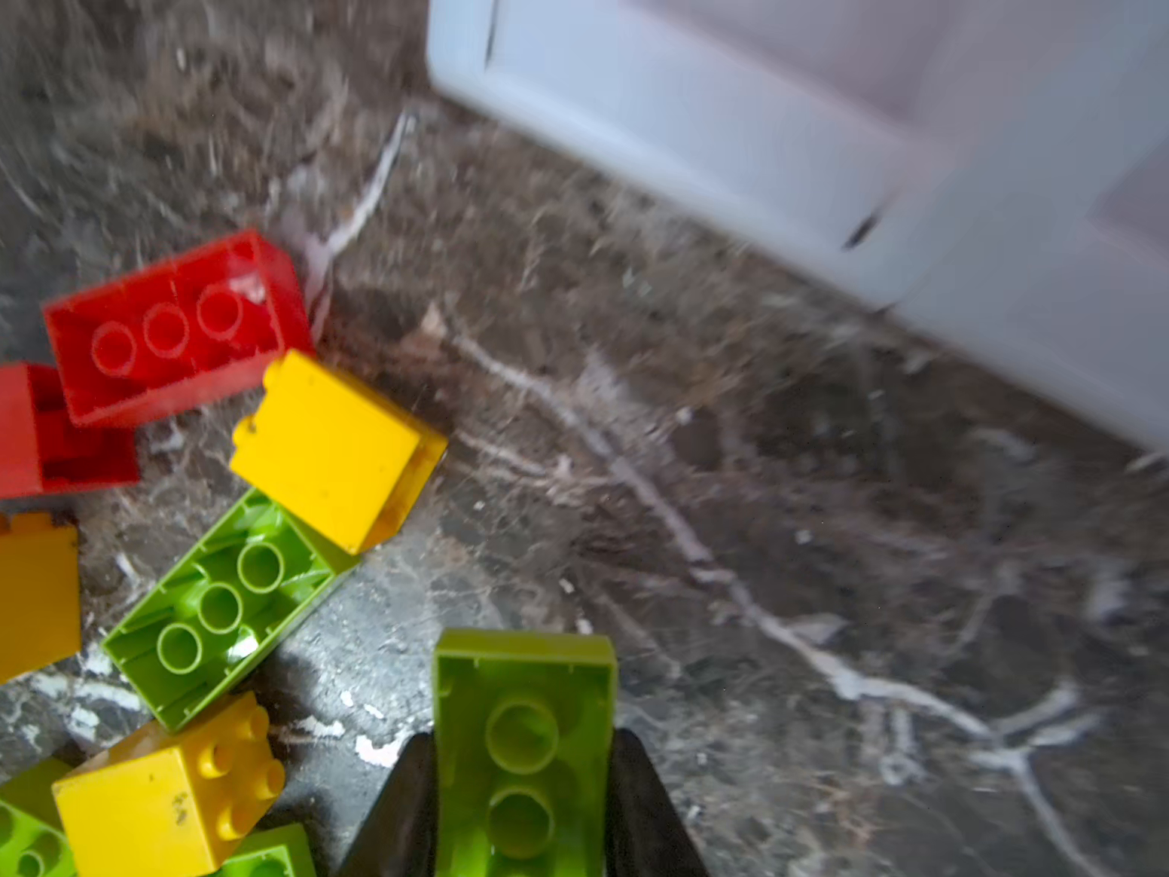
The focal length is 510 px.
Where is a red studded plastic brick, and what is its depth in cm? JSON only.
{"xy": [172, 337], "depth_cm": 14.1}
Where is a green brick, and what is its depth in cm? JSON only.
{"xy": [523, 689], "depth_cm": 7.8}
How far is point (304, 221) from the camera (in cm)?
15.4
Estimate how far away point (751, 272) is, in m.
0.143
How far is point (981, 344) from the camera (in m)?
0.109
